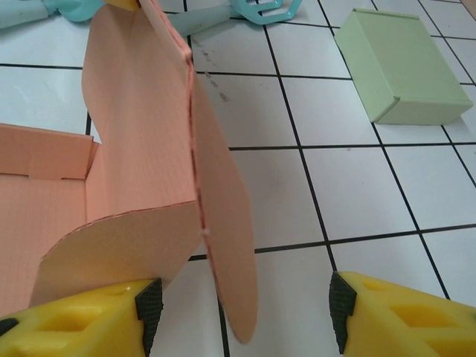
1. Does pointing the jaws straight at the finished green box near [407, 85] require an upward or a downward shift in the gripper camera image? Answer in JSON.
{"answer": "up"}
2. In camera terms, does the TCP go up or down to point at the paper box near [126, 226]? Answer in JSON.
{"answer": "up"}
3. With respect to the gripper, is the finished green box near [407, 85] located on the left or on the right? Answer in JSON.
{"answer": "right"}
